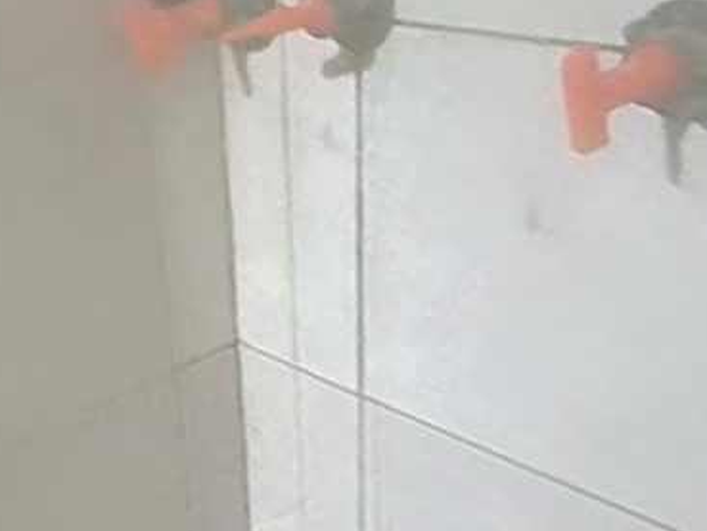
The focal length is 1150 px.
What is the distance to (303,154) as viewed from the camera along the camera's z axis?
0.452 m

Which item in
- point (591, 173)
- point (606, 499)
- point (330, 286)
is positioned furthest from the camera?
point (330, 286)

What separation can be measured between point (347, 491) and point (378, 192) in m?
0.140

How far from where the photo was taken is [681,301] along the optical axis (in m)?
0.365

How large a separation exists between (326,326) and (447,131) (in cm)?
10.6

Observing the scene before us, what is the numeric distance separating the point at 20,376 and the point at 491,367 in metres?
0.177

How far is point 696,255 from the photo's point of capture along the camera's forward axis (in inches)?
14.03

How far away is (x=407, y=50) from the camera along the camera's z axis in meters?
0.408

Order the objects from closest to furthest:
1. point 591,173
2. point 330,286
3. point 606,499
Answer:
point 591,173, point 606,499, point 330,286

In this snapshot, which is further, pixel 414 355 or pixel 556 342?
pixel 414 355

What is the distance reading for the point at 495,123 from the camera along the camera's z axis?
39.2 centimetres

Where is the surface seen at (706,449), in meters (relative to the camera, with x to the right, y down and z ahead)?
(0.107, 0.058, 0.374)

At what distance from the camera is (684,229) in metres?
0.356

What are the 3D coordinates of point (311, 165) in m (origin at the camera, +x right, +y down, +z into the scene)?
(-0.017, -0.038, 0.452)

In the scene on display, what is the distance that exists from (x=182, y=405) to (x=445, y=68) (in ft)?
0.632

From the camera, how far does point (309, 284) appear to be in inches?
18.56

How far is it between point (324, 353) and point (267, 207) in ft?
0.211

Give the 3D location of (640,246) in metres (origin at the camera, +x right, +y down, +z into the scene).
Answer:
(0.085, -0.005, 0.368)

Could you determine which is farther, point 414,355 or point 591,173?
point 414,355

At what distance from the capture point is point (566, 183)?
0.378 metres

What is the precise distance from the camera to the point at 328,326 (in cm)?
47.3

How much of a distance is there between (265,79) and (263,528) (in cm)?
21.9

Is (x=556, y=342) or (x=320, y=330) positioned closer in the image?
(x=556, y=342)
